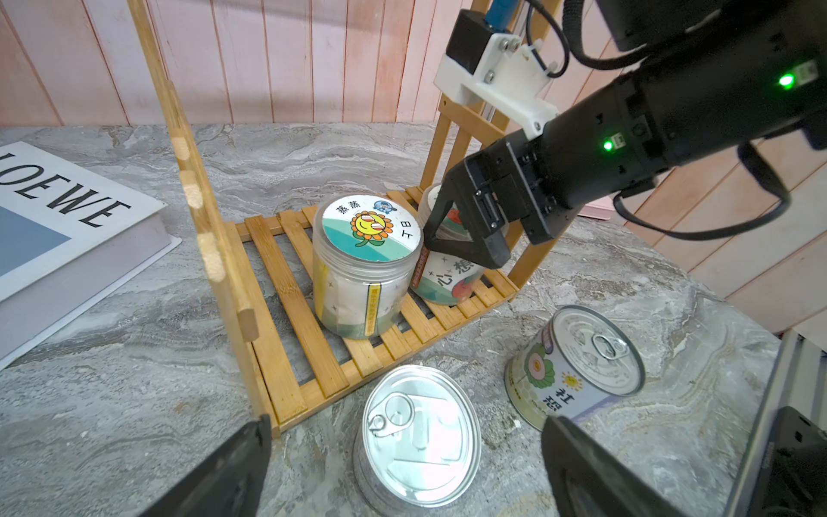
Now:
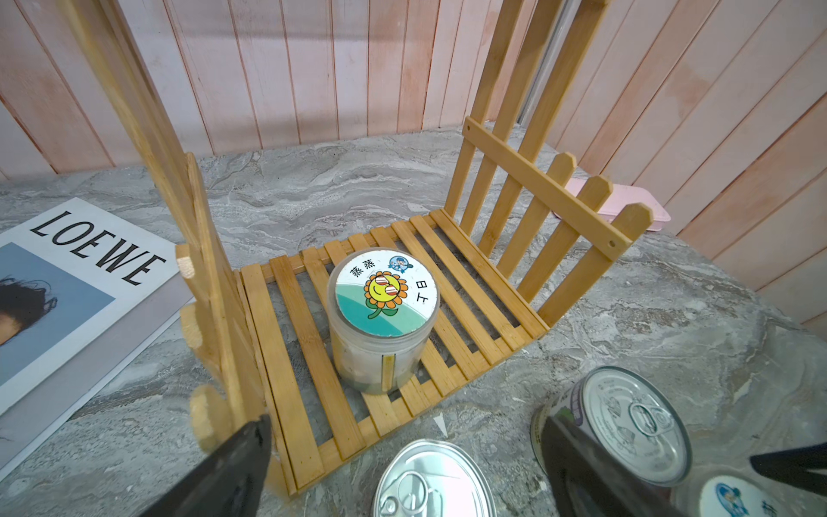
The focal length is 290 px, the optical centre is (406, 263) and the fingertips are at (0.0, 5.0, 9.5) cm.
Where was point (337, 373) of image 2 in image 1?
[318, 322]
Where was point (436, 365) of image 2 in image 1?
[416, 317]
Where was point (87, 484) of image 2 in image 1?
[31, 431]
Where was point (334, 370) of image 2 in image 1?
[315, 319]
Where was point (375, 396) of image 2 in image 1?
[357, 341]
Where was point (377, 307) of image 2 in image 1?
[364, 239]
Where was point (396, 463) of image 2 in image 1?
[381, 387]
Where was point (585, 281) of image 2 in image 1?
[548, 243]
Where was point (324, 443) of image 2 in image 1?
[305, 384]
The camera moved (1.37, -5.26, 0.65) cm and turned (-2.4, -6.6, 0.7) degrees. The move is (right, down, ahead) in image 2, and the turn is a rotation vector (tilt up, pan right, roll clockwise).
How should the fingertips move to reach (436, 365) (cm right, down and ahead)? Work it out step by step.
Match in image 1: (416, 317)
Lens distortion: small
With the camera's turn undone = (416, 317) rotated by (2.4, 6.6, -0.7) degrees = (450, 305)
Disparity in y = 305 - 365 = -60 px
Pixels from centre = 305 - 263 = 42 px
Depth = (focal length · move down - pixels from centre · move ahead) / disparity = (290 · (-5.26) - 42 · 0.65) / (-60) = (-1525.4 - 27.3) / (-60) = -1552.7 / (-60) = 25.9 cm
Right of the camera ≈ 2.7 cm
Down from the camera ≈ 8.6 cm
Offset = (right, down, depth) - fingertips = (2.7, 8.6, 25.9) - (0.0, 5.0, 9.5) = (2.7, 3.6, 16.4) cm
Between the fingers? no
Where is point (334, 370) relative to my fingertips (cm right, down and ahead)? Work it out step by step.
Match in image 1: (315, 319)
Lens distortion: small
With the camera's turn undone = (315, 319) rotated by (2.4, 6.6, -0.7) degrees = (352, 306)
Disparity in y = 306 - 370 = -64 px
Pixels from centre = 306 - 263 = 43 px
Depth = (focal length · move down - pixels from centre · move ahead) / disparity = (290 · (-5.26) - 43 · 0.65) / (-64) = (-1525.4 - 27.95) / (-64) = -1553.35 / (-64) = 24.3 cm
Right of the camera ≈ -6.1 cm
Down from the camera ≈ 8.4 cm
Offset = (right, down, depth) - fingertips = (-6.1, 8.4, 24.3) - (0.0, 5.0, 9.5) = (-6.1, 3.4, 14.8) cm
Between the fingers? no
